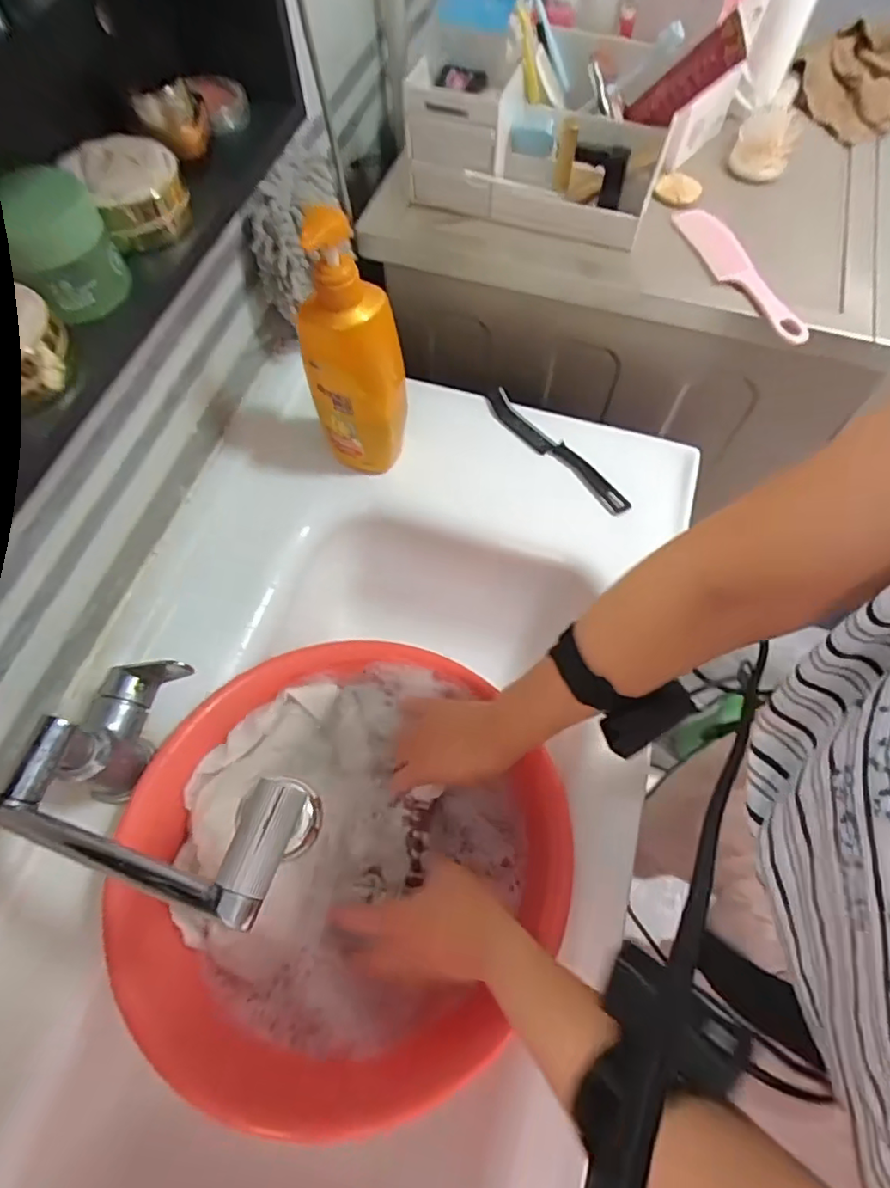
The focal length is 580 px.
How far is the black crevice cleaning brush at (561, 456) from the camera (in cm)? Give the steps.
Edges: (487, 394), (625, 512)
Real size parallel to the image plane ≈ 20.1 cm
Size in the image = √((625 − 487)² + (512 − 394)²) = 182 px
Distance from the camera = focal length × real size ÷ size in the image = 580 × 20.1 ÷ 182 = 64.1 cm
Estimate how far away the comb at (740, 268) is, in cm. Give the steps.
Edges: (687, 210), (794, 345)
Real size parallel to the image plane ≈ 17.6 cm
Size in the image = √((794 − 687)² + (345 − 210)²) = 172 px
Distance from the camera = focal length × real size ÷ size in the image = 580 × 17.6 ÷ 172 = 59.3 cm
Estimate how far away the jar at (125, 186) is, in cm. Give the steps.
Edges: (97, 139), (173, 244)
Real size parallel to the image plane ≈ 8.0 cm
Size in the image = √((173 − 97)² + (244 − 139)²) = 130 px
Distance from the camera = focal length × real size ÷ size in the image = 580 × 8.0 ÷ 130 = 35.7 cm
